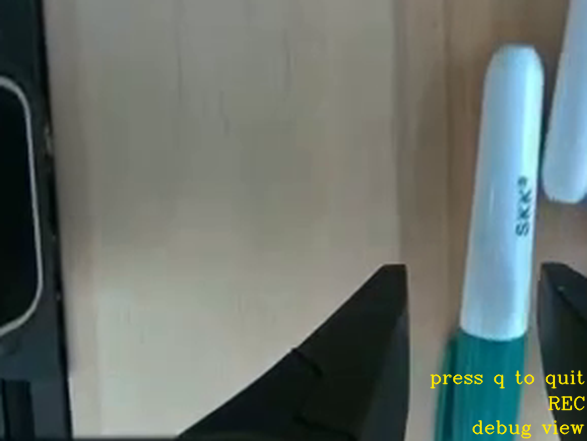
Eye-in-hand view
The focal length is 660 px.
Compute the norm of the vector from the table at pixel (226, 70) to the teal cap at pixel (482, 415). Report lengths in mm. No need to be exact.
~77 millimeters

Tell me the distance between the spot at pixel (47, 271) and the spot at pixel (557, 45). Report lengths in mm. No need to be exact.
~98 millimeters

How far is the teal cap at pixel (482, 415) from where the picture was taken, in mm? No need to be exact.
~116 millimeters

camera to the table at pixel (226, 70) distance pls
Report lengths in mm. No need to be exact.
~122 millimeters

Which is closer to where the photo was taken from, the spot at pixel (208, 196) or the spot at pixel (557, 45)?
The spot at pixel (557, 45)

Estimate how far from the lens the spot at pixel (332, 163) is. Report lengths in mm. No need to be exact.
~122 millimeters

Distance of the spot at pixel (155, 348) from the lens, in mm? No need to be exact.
~138 millimeters

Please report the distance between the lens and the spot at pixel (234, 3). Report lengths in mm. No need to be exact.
~119 millimeters

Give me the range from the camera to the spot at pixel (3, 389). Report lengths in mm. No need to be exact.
~147 millimeters

